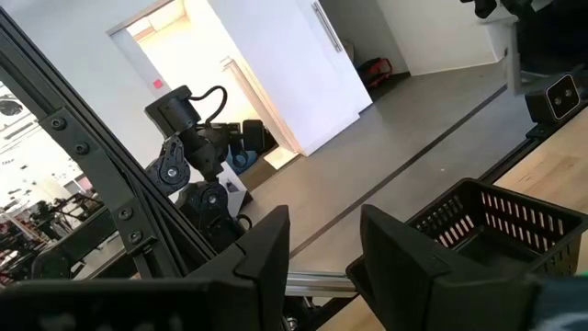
Operator: is the black basket at pixel column 515, row 233 left of the jaws
[1] No
[2] Yes
Robot: [1] No
Operator: In the approach direction, what's the distance between the fingertips and the black basket at pixel column 515, row 233?
[1] 206 millimeters
[2] 130 millimeters
[3] 82 millimeters
Robot: [2] 130 millimeters
